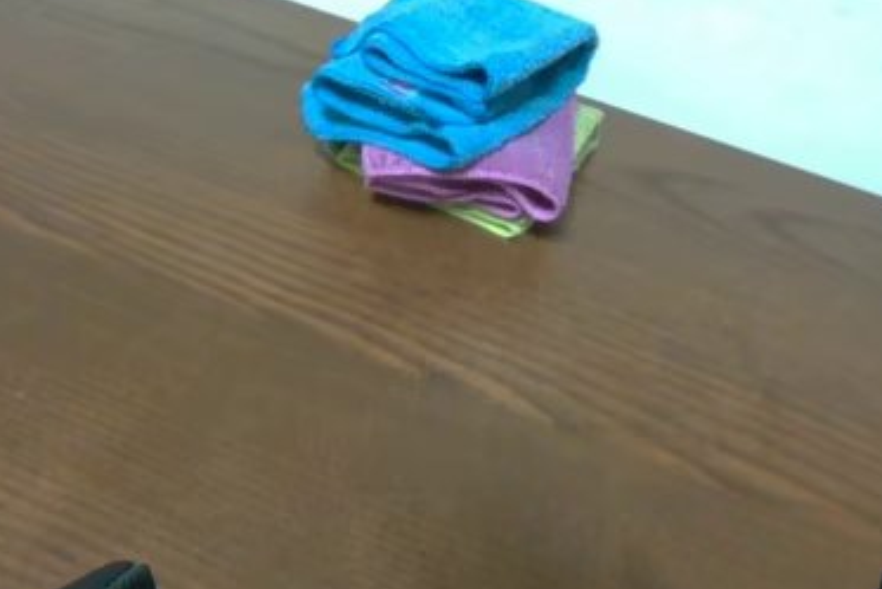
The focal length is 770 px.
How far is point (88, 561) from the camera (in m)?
0.24
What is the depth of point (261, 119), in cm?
46.8
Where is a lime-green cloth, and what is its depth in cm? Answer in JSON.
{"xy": [509, 228], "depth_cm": 42.2}
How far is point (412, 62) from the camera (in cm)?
38.4
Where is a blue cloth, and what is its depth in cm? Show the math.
Position in the image: (462, 62)
Endpoints: (348, 38), (545, 118)
Apparent span = sqrt((545 - 348)**2 + (118 - 38)**2) = 213 px
Actual span ~ 11.3 cm
Distance = focal length * actual span / apparent span = 770 * 11.3 / 213 = 40.8 cm
